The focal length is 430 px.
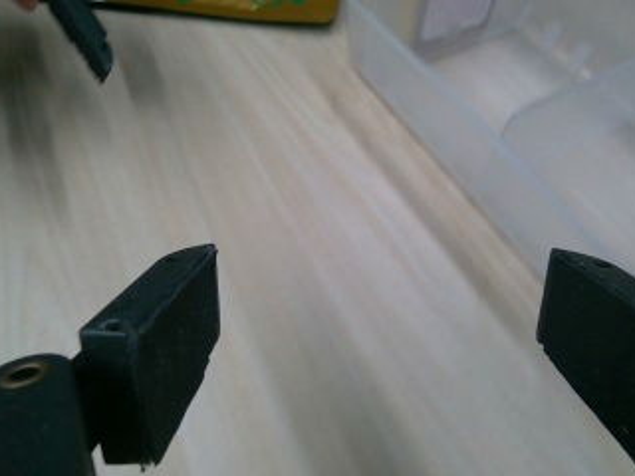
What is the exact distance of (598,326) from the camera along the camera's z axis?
0.08 metres

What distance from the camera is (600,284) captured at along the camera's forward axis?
75mm

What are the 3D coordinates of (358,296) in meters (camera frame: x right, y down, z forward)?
(0.019, 0.026, 0.194)

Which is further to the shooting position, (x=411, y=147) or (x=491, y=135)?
(x=411, y=147)

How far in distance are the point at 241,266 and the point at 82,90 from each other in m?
0.16

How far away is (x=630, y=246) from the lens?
204mm

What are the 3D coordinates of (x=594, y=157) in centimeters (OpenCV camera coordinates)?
(15.5, -4.5, 23.3)

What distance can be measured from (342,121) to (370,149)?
0.03m

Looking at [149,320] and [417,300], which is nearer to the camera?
[149,320]

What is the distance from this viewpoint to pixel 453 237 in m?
0.21

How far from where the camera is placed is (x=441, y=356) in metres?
0.18

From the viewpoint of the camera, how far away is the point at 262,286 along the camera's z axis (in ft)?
0.65

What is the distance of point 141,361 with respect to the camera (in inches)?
2.56

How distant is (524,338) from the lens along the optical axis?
183mm

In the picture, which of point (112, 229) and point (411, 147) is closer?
point (112, 229)

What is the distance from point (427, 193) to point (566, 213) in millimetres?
74

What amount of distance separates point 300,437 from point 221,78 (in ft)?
0.70

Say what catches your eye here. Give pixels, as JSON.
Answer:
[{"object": "clear container", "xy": [590, 149]}]
